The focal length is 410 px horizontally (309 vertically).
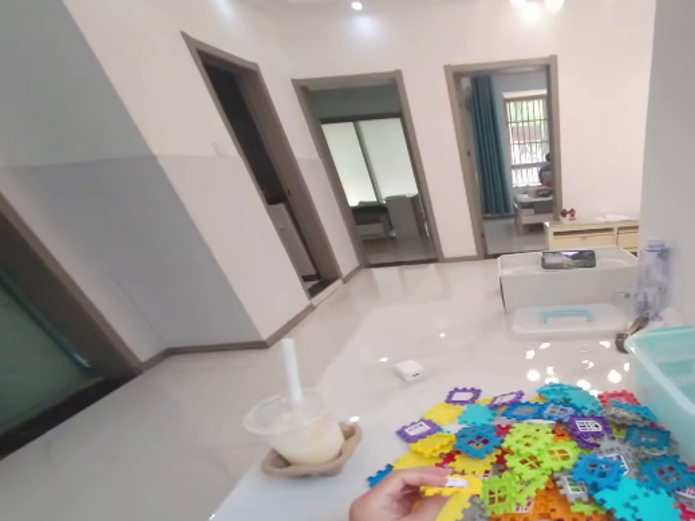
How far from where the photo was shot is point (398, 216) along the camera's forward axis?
7650 millimetres

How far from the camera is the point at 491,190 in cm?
743.7

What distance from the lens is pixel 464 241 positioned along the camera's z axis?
14.392ft

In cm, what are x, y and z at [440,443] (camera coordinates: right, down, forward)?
(10.3, 30.4, 48.2)

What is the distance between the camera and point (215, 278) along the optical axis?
9.677 feet

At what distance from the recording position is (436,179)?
4346mm

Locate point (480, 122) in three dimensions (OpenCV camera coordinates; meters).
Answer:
(2.022, -2.712, 6.782)

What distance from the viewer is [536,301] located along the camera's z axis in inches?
38.49

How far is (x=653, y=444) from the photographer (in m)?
0.35

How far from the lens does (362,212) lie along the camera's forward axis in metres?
7.73

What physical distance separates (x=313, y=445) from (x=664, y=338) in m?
0.52

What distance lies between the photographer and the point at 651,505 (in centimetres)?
26.8

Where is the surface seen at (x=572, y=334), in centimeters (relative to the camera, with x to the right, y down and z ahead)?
(45.5, 18.8, 77.2)
